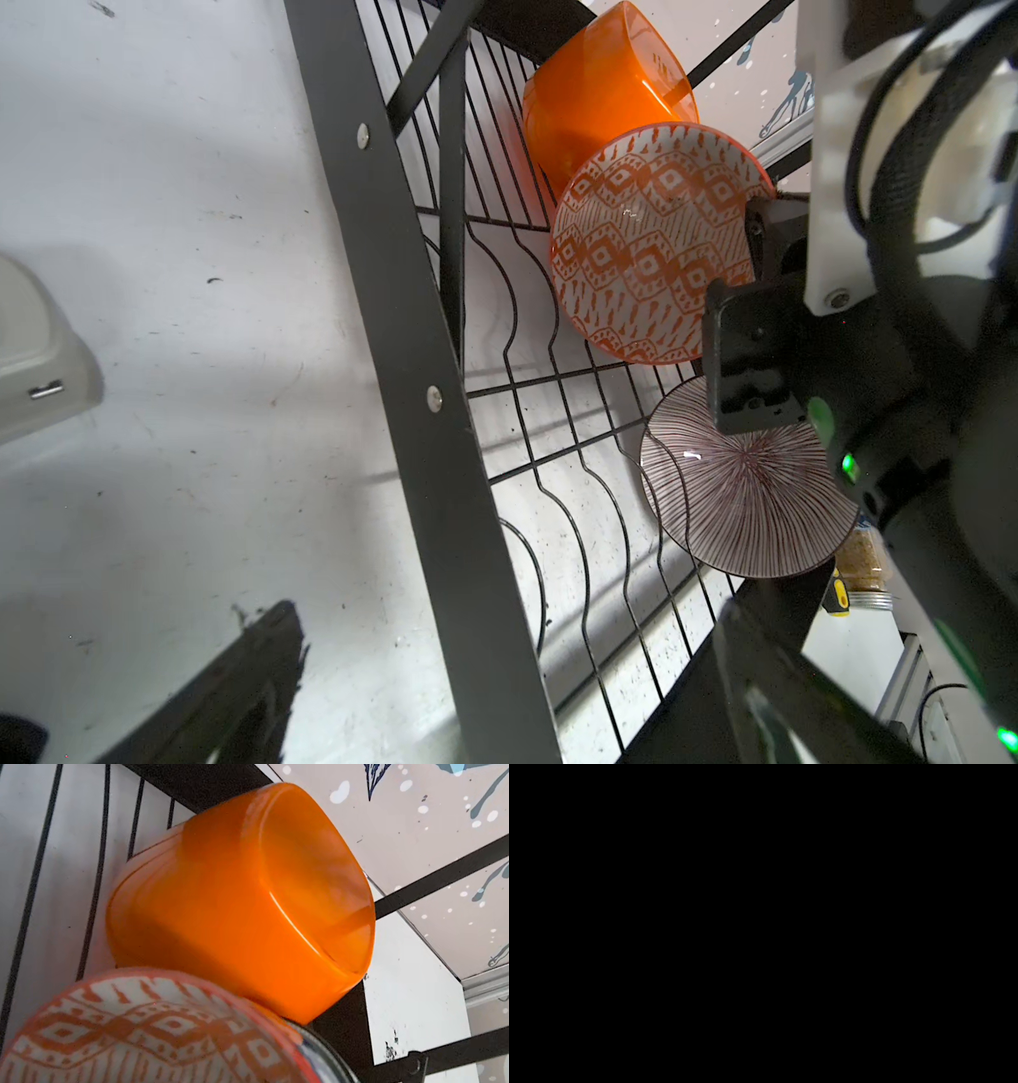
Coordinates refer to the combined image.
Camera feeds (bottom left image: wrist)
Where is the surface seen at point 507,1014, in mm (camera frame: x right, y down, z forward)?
(455, 151, 613)

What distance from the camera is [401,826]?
47.5 centimetres

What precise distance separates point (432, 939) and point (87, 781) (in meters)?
0.542

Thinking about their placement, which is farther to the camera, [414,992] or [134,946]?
[414,992]

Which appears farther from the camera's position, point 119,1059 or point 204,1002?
point 119,1059

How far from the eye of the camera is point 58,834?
0.212 meters

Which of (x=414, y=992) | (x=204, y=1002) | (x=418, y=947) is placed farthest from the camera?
(x=418, y=947)

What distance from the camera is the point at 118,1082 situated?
0.142 meters

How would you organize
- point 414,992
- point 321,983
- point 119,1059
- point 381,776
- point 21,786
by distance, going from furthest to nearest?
point 414,992
point 381,776
point 21,786
point 321,983
point 119,1059

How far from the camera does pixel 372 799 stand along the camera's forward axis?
0.457m

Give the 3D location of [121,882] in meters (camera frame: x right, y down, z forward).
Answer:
(-0.055, -0.016, 0.203)

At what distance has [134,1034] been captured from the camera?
0.437ft

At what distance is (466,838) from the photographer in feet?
1.549

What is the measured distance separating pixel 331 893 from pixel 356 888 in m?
0.027

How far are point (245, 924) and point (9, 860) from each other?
99 mm

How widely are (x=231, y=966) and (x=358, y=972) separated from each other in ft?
0.183

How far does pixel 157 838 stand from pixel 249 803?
0.071 meters

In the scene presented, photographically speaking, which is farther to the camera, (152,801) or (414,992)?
(414,992)

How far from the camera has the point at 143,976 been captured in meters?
0.108

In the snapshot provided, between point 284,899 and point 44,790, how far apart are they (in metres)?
0.124

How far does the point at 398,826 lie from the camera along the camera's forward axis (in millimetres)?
478

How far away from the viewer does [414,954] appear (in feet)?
1.676

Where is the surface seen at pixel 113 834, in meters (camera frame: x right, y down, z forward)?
(-0.064, -0.039, 0.227)
